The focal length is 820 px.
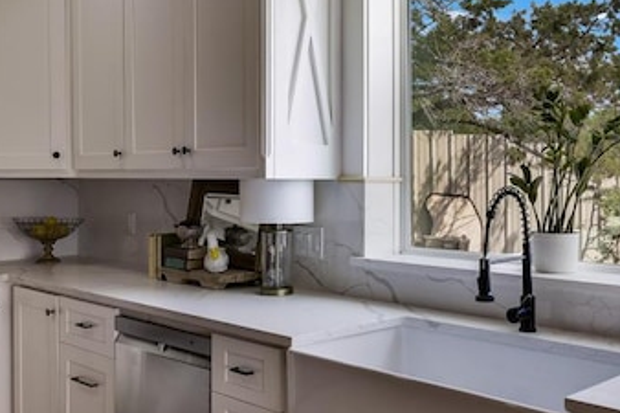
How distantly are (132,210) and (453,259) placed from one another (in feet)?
6.38

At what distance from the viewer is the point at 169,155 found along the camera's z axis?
10.6 feet

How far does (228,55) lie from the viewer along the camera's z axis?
2.92m

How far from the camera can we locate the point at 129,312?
9.66ft

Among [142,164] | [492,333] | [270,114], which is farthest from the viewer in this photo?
[142,164]

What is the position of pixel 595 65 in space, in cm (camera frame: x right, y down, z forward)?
(88, -44, 245)

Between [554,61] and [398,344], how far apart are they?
1.03 m

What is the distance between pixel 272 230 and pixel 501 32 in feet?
3.52

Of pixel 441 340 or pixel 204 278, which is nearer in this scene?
pixel 441 340

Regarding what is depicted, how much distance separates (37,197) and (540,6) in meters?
2.89

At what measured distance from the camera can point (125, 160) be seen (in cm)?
353

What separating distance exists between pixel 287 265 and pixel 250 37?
825 mm

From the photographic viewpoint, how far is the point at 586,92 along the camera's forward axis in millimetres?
2478

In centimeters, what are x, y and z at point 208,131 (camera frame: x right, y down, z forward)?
(-37, -28, 303)

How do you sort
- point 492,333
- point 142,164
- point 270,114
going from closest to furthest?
point 492,333, point 270,114, point 142,164

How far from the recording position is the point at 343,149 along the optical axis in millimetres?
3002

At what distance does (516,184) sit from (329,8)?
3.17ft

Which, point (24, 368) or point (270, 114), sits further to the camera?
point (24, 368)

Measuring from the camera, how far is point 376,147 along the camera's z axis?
9.77 ft

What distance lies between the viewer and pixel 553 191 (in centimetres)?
253

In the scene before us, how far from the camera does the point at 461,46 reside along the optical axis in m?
2.84

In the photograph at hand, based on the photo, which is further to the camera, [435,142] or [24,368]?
[24,368]

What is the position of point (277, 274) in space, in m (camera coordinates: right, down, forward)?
(-0.11, 0.24, 2.98)
